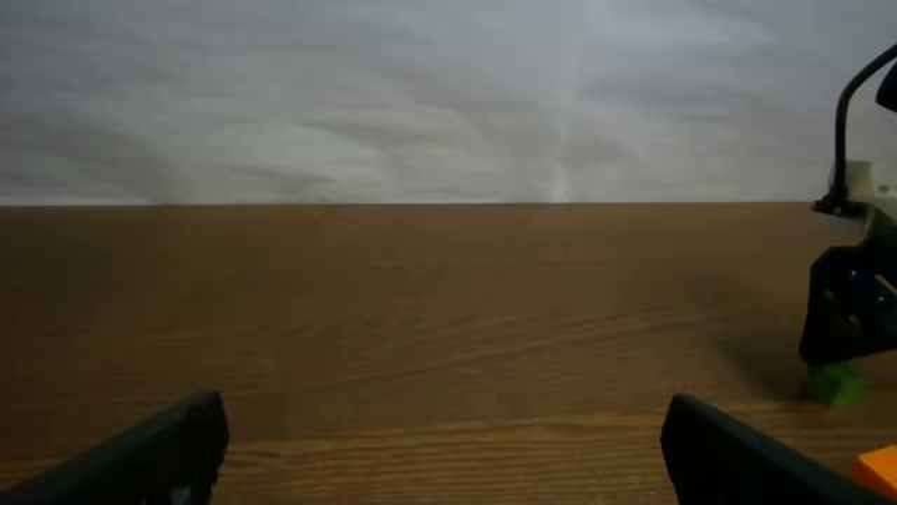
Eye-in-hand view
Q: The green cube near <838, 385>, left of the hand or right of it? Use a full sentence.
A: For alignment with the green cube near <838, 385>, the direction of travel is right.
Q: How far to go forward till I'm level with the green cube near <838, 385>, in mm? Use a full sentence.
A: Projected onto the approach axis, the distance from the fingertips to the green cube near <838, 385> comes to 206 millimeters.
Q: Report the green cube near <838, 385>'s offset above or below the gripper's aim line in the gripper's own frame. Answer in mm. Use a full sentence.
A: The up/down offset of the green cube near <838, 385> from the tool axis, in the gripper frame, is 164 millimeters down.
